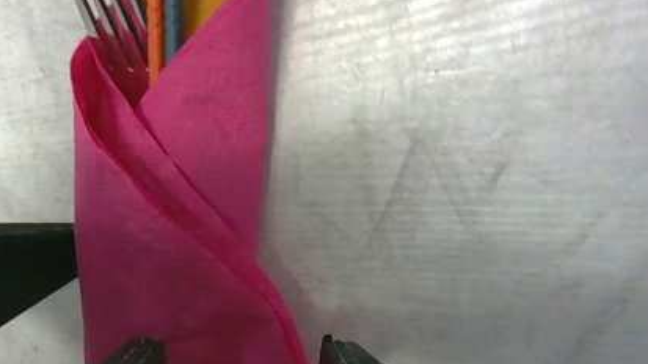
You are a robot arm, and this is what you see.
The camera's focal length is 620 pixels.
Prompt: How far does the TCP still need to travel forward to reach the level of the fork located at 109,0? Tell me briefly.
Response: The approach depth from the fingertips to the fork located at 109,0 is about 9.7 centimeters.

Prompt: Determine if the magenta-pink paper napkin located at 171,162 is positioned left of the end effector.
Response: Yes.

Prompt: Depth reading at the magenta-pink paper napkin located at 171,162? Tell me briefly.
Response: The magenta-pink paper napkin located at 171,162 lies at roughly 16.9 centimeters from the camera.

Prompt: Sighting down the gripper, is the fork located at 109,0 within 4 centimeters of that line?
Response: No.

